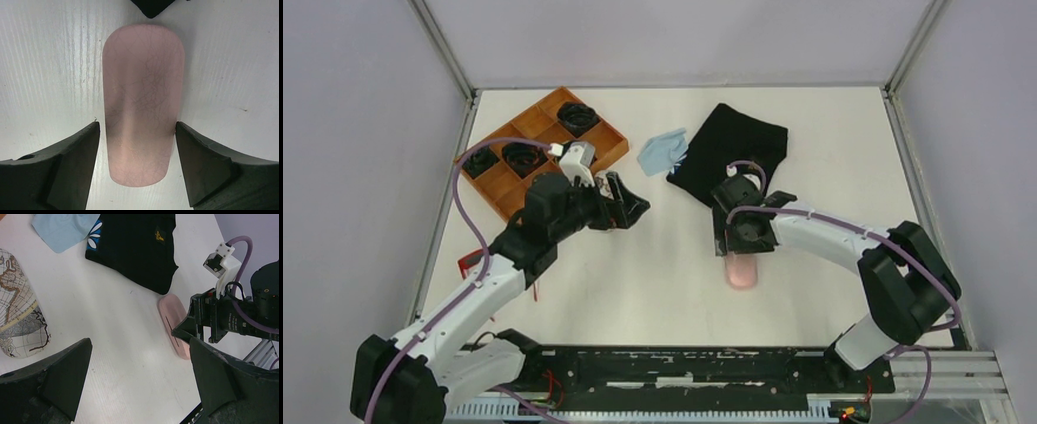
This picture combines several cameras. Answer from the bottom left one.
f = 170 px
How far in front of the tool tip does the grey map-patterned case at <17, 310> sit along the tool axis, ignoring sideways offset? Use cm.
The forward distance from the fingertips along the gripper's pointing direction to the grey map-patterned case at <17, 310> is 7.0 centimeters.

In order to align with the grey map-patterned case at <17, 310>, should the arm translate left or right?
To center on the grey map-patterned case at <17, 310>, the arm must translate left.

